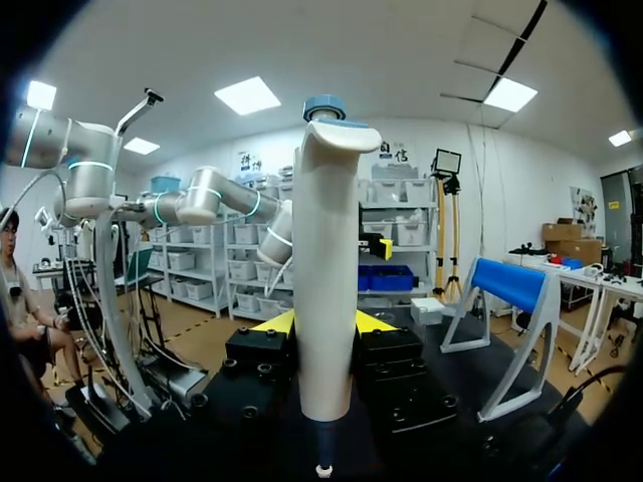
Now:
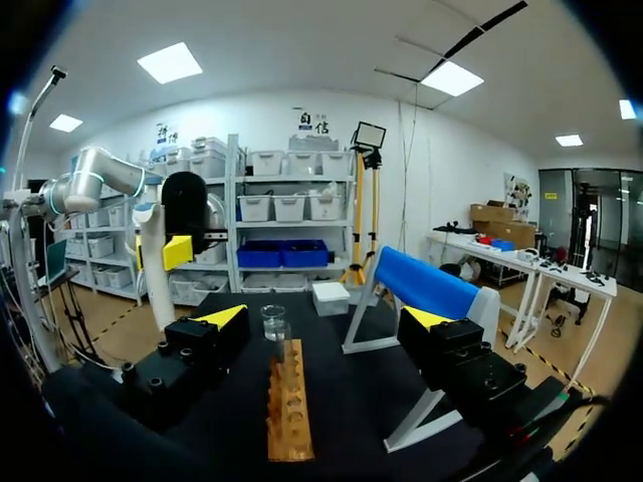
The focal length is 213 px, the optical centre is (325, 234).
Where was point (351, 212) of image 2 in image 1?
[434, 237]
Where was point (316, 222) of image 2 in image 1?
[403, 247]
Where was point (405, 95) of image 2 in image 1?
[472, 117]
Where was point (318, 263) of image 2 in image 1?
[403, 287]
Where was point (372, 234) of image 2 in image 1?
[453, 259]
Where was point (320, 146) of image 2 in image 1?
[402, 173]
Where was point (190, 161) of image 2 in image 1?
[278, 187]
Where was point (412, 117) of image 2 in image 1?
[481, 139]
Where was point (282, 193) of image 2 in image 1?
[371, 219]
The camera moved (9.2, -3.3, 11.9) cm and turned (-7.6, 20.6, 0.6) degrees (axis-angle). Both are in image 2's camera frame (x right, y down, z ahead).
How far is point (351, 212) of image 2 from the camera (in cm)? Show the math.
Match in image 1: (434, 237)
Lens distortion: too large to triangulate
Depth ≈ 237.3 cm
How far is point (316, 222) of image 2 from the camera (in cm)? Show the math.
Match in image 1: (403, 247)
Lens distortion: small
With the camera's turn undone = (403, 247) rotated by (7.6, -20.6, -0.6) degrees = (323, 218)
Disparity in x = 323 - 316 = 7 px, too small to triangulate
Depth ≈ 190.8 cm
